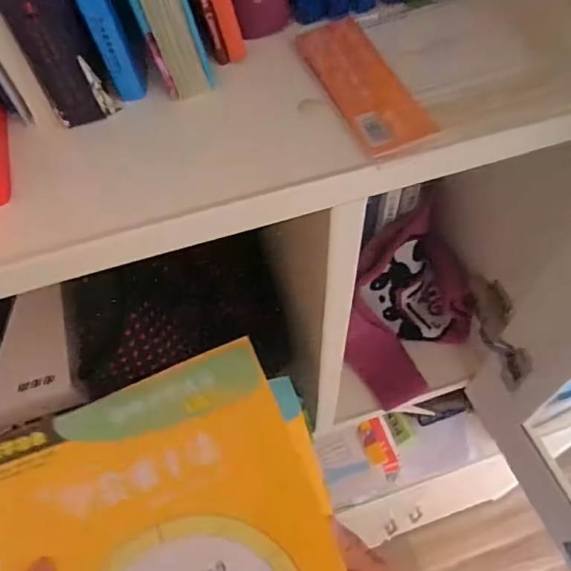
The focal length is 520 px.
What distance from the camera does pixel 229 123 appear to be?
284 mm

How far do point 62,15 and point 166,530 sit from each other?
0.328 metres

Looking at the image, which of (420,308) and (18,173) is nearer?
(18,173)

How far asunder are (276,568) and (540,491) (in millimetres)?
277

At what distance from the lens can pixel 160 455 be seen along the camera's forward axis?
390 millimetres

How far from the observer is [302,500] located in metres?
0.379

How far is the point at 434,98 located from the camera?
267 millimetres

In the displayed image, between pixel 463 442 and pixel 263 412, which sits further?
pixel 463 442

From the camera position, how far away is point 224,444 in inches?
15.34

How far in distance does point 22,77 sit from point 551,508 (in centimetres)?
53.4

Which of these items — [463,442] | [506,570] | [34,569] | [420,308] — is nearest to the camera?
[34,569]

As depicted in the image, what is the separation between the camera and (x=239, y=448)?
1.275 ft

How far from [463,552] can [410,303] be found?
119.5 cm

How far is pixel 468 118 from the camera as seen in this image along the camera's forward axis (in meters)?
0.257

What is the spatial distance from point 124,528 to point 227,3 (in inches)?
13.65

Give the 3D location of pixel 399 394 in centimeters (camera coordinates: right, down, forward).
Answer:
(12.2, 11.6, 55.9)

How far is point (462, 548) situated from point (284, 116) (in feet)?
5.057

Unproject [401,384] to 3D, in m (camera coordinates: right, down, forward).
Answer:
(0.123, 0.106, 0.558)

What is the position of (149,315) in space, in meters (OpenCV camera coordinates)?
(-0.108, 0.024, 0.412)

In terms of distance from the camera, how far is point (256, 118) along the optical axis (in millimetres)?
284

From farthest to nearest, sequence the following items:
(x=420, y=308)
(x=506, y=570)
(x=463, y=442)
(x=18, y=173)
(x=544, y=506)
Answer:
(x=506, y=570)
(x=463, y=442)
(x=420, y=308)
(x=544, y=506)
(x=18, y=173)

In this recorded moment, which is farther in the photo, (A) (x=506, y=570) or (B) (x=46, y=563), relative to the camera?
(A) (x=506, y=570)

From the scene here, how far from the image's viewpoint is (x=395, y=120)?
25.1 centimetres
